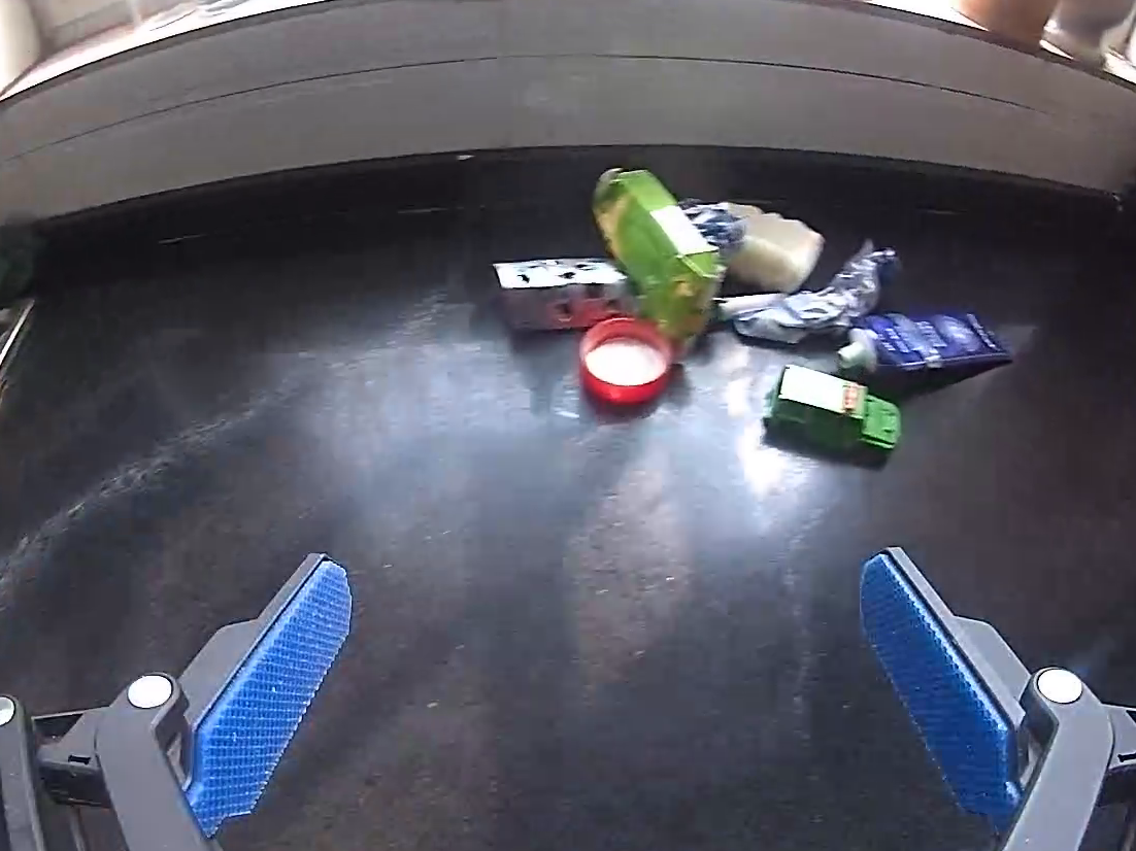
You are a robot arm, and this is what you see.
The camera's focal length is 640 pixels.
If this photo were rotated a full 360 degrees, would the red lid end up to the left or right of the blue pouch?
=> left
If the blue pouch were mistakenly moved to exactly where the red lid is, would it shift to the right or left?
=> left
Splitting the photo down the middle, which half would be wrong to throw away if the part of the small green box at column 832, row 415 is needed, right or left?
=> right
